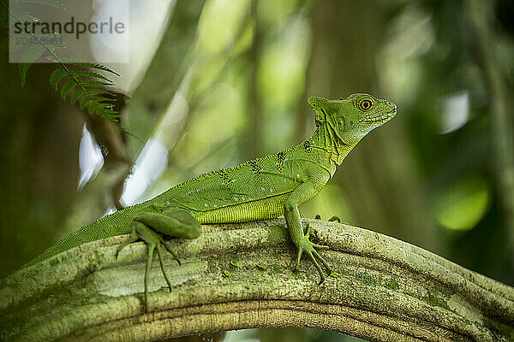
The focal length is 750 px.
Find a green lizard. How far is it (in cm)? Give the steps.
Pixel: (245, 188)
Edges: (24, 265), (394, 114)
Apparent size = sqrt((394 - 24)**2 + (265 - 114)**2) = 400 px
True size ~ 24.0 cm
Depth = focal length * true size / apparent size = 750 * 24.0 / 400 = 45.0 cm
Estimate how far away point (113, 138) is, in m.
0.51
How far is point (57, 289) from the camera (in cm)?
35.1
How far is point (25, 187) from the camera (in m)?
0.47
